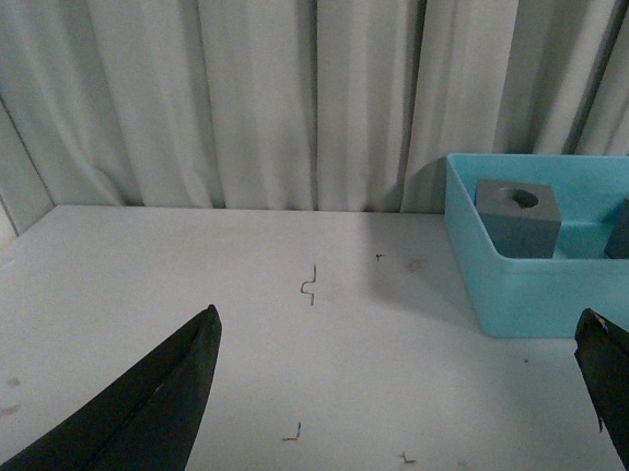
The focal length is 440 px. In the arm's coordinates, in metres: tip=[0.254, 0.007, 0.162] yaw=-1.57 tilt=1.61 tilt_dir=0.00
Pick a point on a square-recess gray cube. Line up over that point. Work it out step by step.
Square-recess gray cube: pixel (519, 212)
Going straight down, the gripper lands: below the picture
Gap right in the picture ≈ 0.181 m
Gap up in the picture ≈ 0.344 m
Picture right, in the arm's axes = (cos(yaw), sin(yaw)) = (cos(-1.57), sin(-1.57)) = (0.001, -1.000)
Picture up, in the arm's axes = (-sin(yaw), cos(yaw)) = (1.000, 0.001)
Move = gap right * picture right + gap up * picture up = 0.181 * (0.001, -1.000) + 0.344 * (1.000, 0.001) = (0.344, -0.181) m
New position = tip + move = (0.254, 0.007) + (0.344, -0.181) = (0.598, -0.174) m
Distance to move = sqrt(0.344^2 + (-0.181)^2) = 0.389 m
Lined up before the move (within 0.02 m)? 0.389 >= 0.02, so no
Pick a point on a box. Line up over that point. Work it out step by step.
Box: pixel (523, 297)
Going straight down, the gripper lands: below the picture
Gap right in the picture ≈ 0.157 m
Gap up in the picture ≈ 0.240 m
Picture right, in the arm's axes = (cos(yaw), sin(yaw)) = (cos(-1.57), sin(-1.57)) = (0.001, -1.000)
Picture up, in the arm's axes = (-sin(yaw), cos(yaw)) = (1.000, 0.001)
Move = gap right * picture right + gap up * picture up = 0.157 * (0.001, -1.000) + 0.240 * (1.000, 0.001) = (0.240, -0.157) m
New position = tip + move = (0.254, 0.007) + (0.240, -0.157) = (0.494, -0.150) m
Distance to move = sqrt(0.240^2 + (-0.157)^2) = 0.287 m
Lined up before the move (within 0.02 m)? 0.287 >= 0.02, so no
